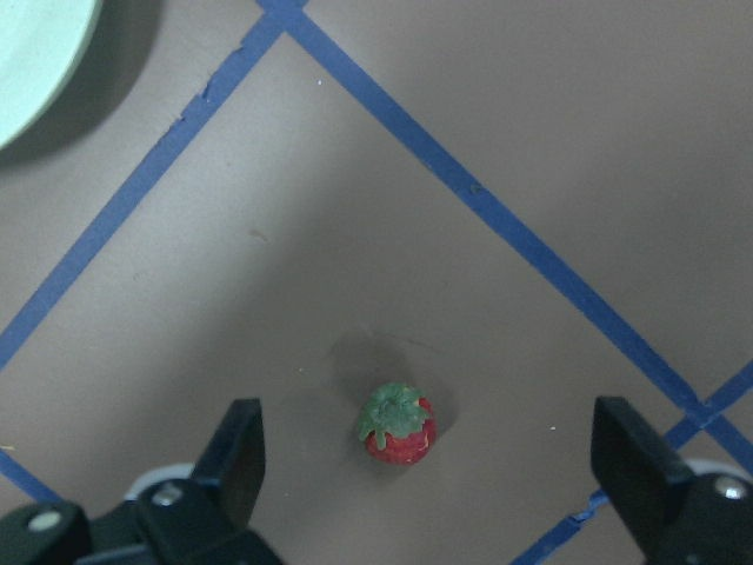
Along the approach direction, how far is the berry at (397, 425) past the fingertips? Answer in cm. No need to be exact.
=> 6 centimeters ahead.
